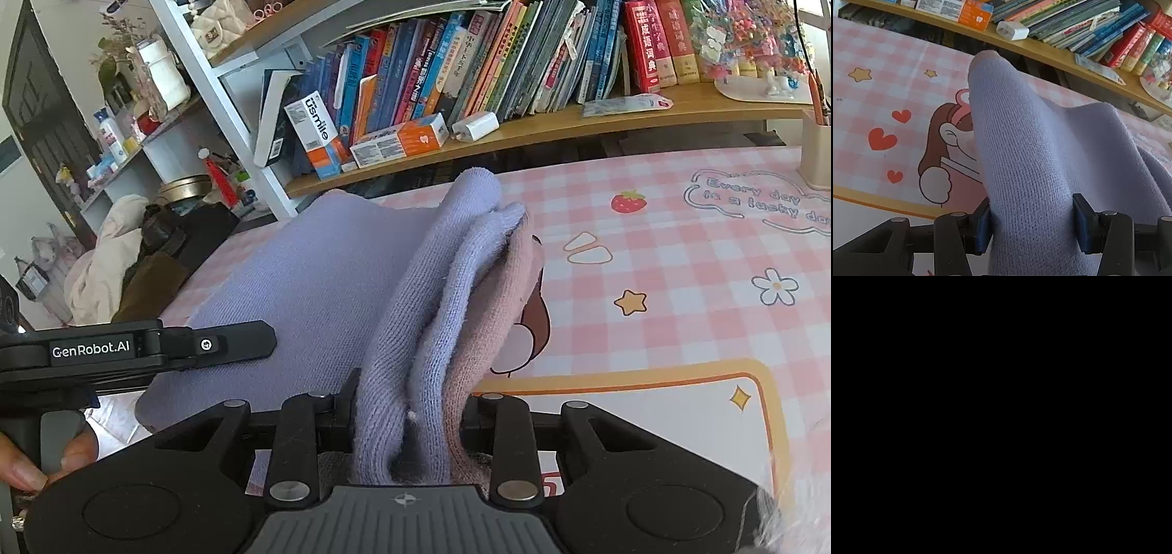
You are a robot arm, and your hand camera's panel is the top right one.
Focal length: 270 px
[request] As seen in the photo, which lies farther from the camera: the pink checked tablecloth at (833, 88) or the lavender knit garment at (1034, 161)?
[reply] pink checked tablecloth
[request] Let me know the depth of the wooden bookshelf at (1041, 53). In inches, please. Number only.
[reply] 20.8
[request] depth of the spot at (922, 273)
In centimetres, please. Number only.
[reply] 20.1
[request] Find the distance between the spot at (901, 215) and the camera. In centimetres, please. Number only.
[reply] 23.3
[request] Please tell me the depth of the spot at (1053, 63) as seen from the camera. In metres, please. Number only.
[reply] 0.534
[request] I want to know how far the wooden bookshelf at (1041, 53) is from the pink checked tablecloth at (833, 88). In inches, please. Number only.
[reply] 15.3
